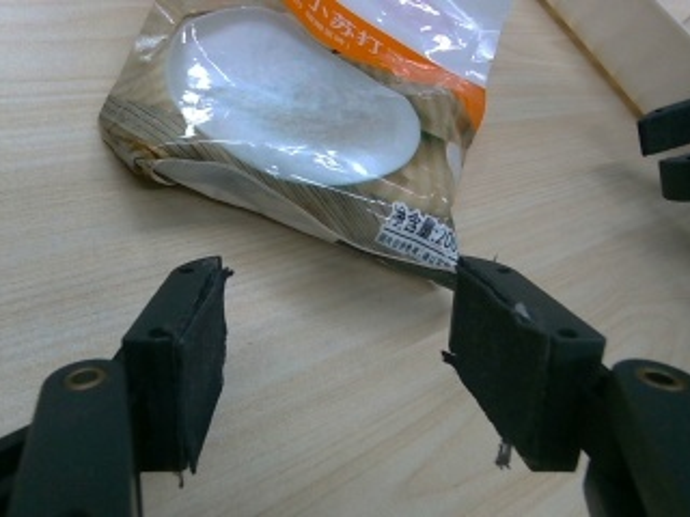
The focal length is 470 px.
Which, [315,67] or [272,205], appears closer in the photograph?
[272,205]

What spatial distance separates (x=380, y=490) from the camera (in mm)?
133

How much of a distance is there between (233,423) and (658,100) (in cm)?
35.4

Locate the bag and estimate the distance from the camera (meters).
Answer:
[309,119], 0.150 meters

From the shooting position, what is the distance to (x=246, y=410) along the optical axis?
5.01 inches

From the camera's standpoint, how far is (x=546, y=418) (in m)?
0.07

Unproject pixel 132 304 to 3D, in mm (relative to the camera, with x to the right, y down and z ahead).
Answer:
(-60, 13, 126)

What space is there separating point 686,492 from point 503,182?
0.665 ft

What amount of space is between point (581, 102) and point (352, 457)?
0.29m

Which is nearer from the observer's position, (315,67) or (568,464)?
(568,464)

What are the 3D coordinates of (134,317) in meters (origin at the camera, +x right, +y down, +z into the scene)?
(-0.058, 0.017, 0.125)

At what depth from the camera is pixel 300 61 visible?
163 mm

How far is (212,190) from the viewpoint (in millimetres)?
142

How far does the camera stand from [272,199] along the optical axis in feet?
0.47

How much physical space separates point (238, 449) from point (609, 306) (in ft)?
0.60

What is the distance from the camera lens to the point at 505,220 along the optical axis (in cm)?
22.3

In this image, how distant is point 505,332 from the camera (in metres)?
0.08

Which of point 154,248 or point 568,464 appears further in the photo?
point 154,248
